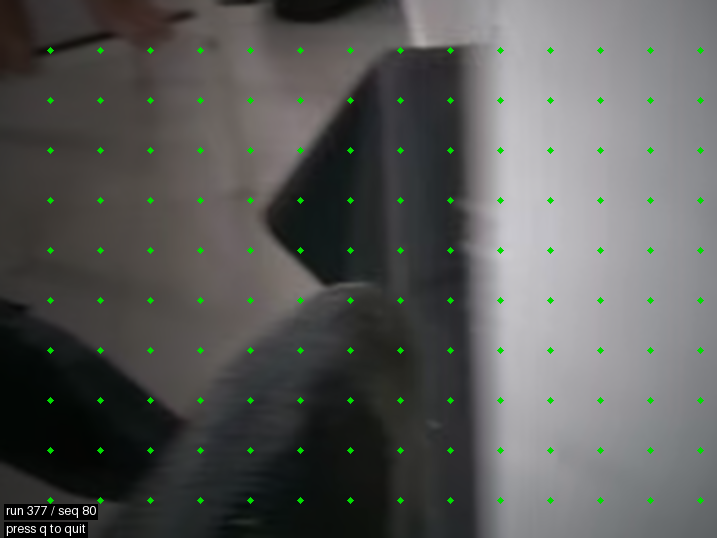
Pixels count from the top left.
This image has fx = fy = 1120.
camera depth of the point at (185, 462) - 8.3 cm
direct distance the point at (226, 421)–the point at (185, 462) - 0.4 cm
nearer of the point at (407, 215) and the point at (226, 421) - the point at (226, 421)
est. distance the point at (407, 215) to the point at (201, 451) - 29.5 cm
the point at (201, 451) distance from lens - 8.3 cm
